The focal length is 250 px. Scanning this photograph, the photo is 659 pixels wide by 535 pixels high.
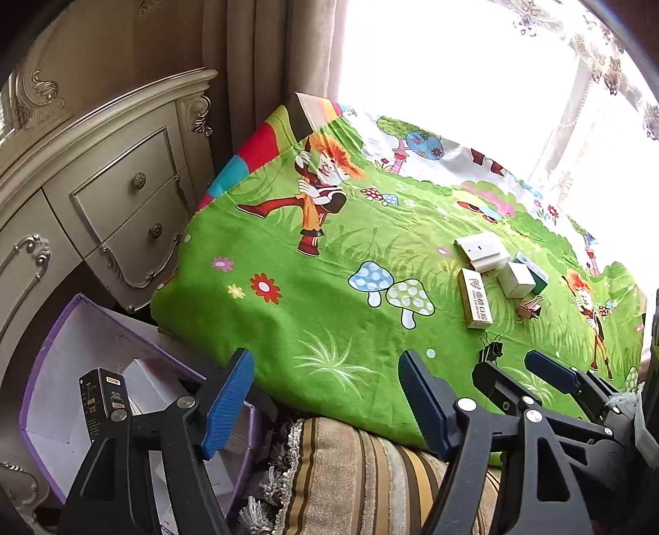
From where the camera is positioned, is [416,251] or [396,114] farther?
[396,114]

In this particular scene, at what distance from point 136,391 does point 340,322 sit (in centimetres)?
22.2

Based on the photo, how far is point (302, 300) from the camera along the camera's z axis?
0.254 m

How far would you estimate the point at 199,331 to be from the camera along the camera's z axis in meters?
0.218

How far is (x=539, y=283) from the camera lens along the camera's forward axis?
28.6cm

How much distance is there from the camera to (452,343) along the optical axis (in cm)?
24.3

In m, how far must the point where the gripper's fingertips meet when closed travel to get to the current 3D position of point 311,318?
0.114

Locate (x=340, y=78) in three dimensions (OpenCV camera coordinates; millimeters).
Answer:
(36, -470, 439)

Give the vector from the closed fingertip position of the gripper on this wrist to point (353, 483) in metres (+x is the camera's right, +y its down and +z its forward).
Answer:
(0.020, 0.103, 0.005)

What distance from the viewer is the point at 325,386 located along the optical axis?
204 millimetres

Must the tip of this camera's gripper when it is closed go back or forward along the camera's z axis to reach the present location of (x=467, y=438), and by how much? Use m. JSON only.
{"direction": "back", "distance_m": 0.078}

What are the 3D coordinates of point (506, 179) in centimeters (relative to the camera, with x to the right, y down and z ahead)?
(45.6, -26.5, 47.8)

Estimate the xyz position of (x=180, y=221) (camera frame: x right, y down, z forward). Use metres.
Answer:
(-0.306, -0.134, 0.463)

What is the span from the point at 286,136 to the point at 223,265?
23.1 cm

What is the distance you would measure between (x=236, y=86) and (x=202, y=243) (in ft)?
1.150

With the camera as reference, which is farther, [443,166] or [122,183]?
[443,166]

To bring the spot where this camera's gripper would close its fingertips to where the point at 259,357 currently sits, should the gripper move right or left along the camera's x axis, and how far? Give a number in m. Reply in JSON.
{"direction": "left", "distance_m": 0.058}

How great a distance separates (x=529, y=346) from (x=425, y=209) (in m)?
0.270

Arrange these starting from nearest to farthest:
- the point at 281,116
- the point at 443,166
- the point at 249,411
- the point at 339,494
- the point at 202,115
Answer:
the point at 339,494
the point at 249,411
the point at 281,116
the point at 202,115
the point at 443,166

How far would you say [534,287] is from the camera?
296 mm

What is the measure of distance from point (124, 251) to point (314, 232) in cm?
33.4

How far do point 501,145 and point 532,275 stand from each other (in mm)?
425

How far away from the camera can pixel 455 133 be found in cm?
50.0

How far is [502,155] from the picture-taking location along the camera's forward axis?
0.492 metres

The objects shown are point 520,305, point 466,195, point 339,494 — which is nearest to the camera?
point 339,494

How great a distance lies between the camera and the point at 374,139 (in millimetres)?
500

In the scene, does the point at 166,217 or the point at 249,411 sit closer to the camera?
the point at 249,411
